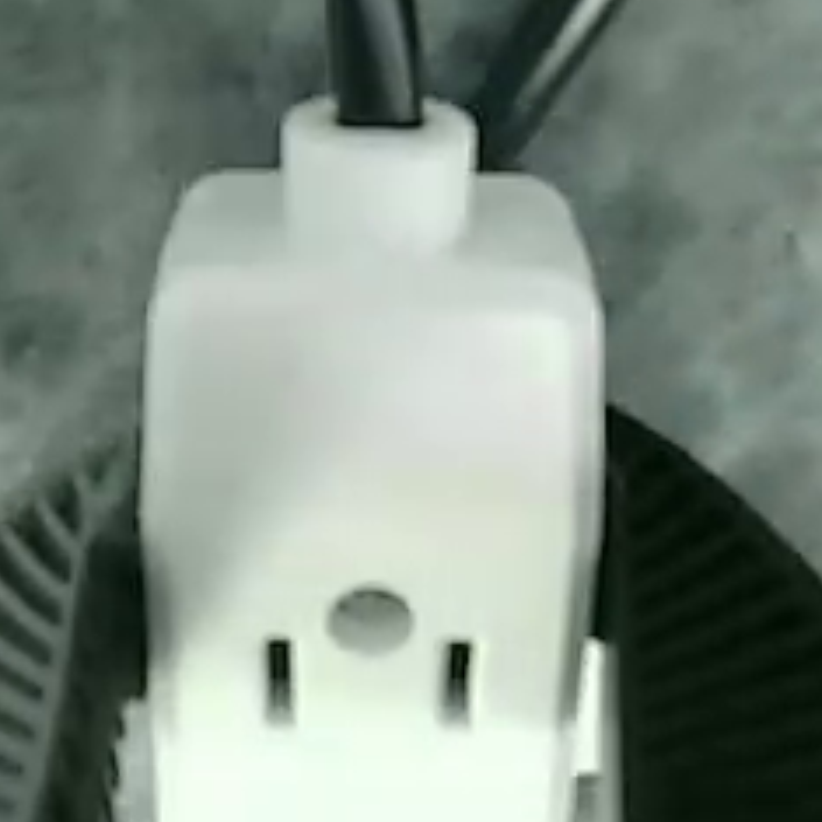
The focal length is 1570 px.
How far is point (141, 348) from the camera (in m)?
0.124
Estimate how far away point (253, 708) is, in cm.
11.3
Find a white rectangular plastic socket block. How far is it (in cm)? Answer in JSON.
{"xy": [376, 337], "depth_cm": 10.2}
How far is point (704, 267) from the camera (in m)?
0.127
